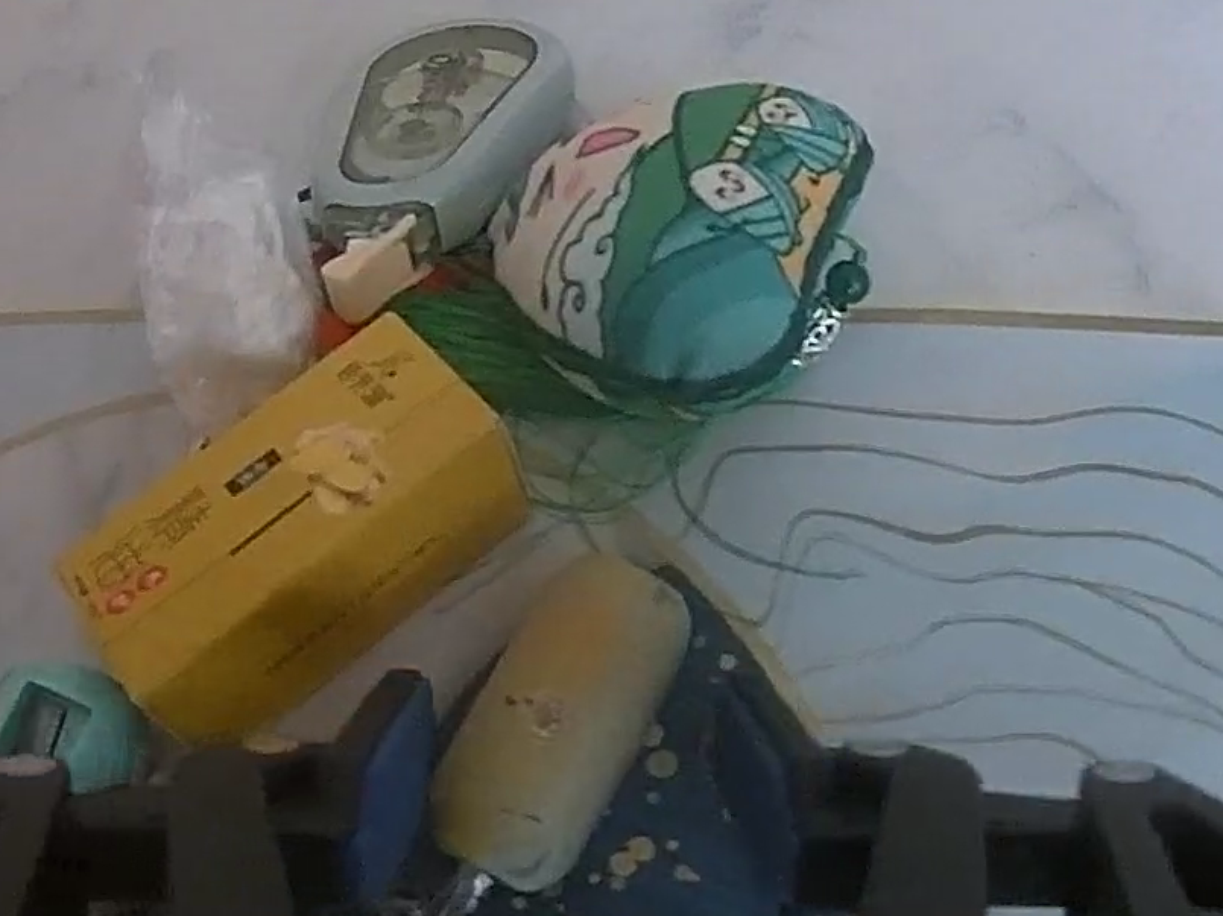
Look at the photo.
### Suppose a hand passes sideways just in front of the lens, blocking the grey-green tape dispenser earlier than the green printed pouch. From which side, left or right, did it enter? Format: JSON
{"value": "left"}

### Which has fewer pixel columns between it and the image's left edge: the grey-green tape dispenser or the green printed pouch? Format: JSON
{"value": "the grey-green tape dispenser"}

